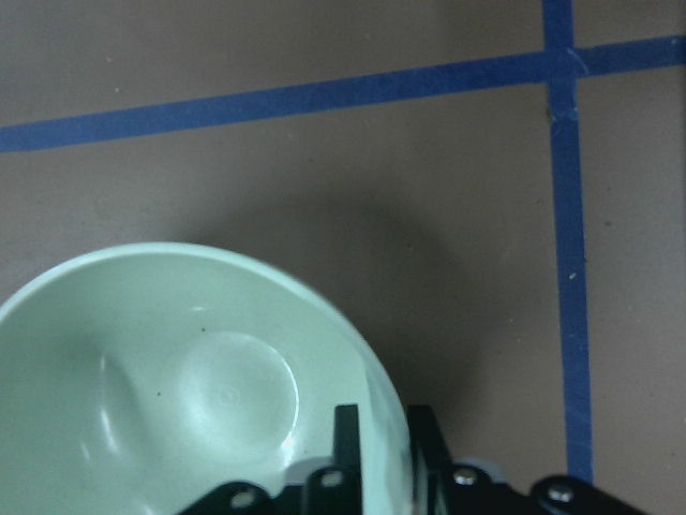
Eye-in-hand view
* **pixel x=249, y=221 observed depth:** 18.4cm.
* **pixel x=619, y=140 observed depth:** 17.3cm.
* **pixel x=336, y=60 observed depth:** 17.3cm.
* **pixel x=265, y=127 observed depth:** 17.8cm.
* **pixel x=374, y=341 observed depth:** 18.6cm.
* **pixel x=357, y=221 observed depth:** 18.1cm.
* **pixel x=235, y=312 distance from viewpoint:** 17.2cm.
